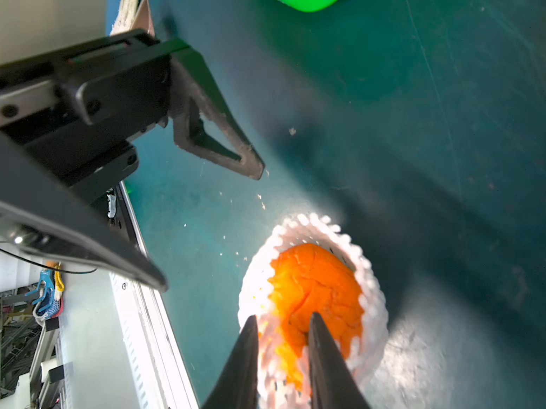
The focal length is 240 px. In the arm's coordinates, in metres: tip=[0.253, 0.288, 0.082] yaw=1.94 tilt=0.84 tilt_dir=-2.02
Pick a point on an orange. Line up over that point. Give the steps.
Orange: pixel (314, 284)
Going straight down, the gripper lands at: (303, 319)
Gap right in the picture ≈ 0.001 m
Gap up in the picture ≈ 0.014 m
Picture right, in the arm's axes = (cos(yaw), sin(yaw)) = (cos(1.94), sin(1.94)) = (-0.361, 0.933)
Picture up, in the arm's axes = (-sin(yaw), cos(yaw)) = (-0.933, -0.361)
Move = gap right × picture right + gap up × picture up = 0.001 × (-0.361, 0.933) + 0.014 × (-0.933, -0.361) = (-0.013, -0.004) m
Goal = tip + move = (0.253, 0.288) + (-0.013, -0.004) = (0.240, 0.284) m
Distance to move = √((-0.013)² + (-0.004)²) = 0.014 m
Lined up to begin with (within 0.02 m)? 0.014 < 0.02, so yes
